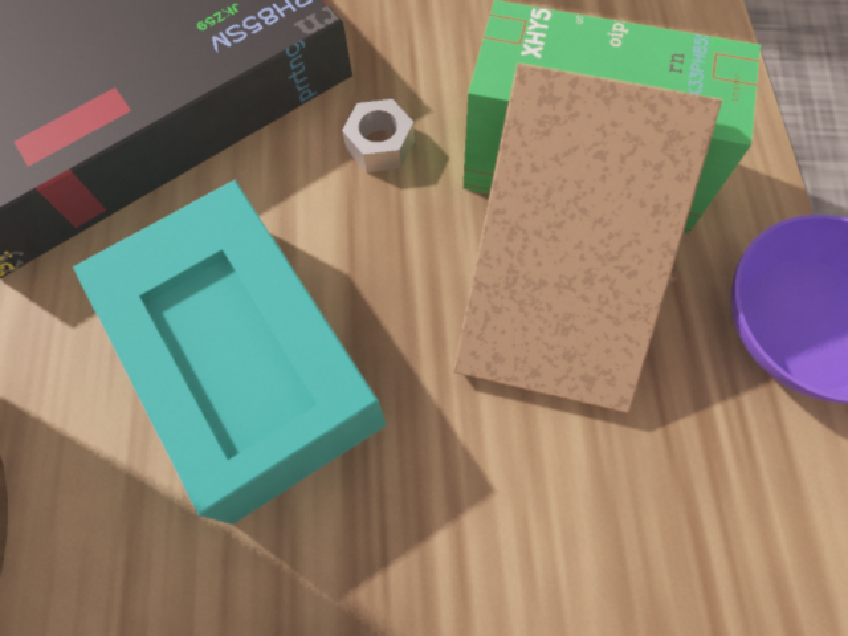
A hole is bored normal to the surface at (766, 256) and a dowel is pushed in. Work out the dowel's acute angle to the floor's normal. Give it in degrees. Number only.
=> 57
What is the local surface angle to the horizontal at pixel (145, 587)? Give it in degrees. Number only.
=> 0
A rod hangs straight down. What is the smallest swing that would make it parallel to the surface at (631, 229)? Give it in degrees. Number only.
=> 52
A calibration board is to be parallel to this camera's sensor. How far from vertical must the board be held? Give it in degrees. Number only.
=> 68
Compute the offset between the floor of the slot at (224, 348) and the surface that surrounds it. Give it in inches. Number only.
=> 0.2
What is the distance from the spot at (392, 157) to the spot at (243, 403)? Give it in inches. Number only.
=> 3.5
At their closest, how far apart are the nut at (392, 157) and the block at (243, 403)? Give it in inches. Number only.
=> 1.5
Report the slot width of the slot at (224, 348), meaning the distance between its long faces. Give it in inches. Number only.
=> 0.9
